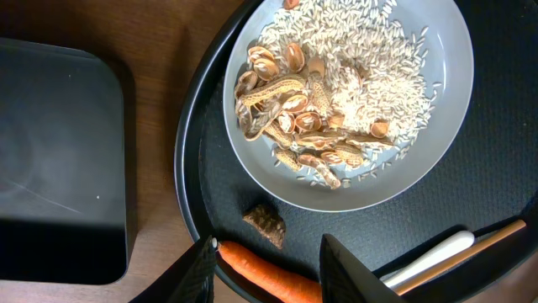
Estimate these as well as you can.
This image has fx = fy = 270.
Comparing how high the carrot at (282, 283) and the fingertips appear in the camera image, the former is lower.
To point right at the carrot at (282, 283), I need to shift 1.3 cm right and 15.9 cm down.
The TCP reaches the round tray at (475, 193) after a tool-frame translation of 20.1 cm right, 8.0 cm down and 14.9 cm forward.
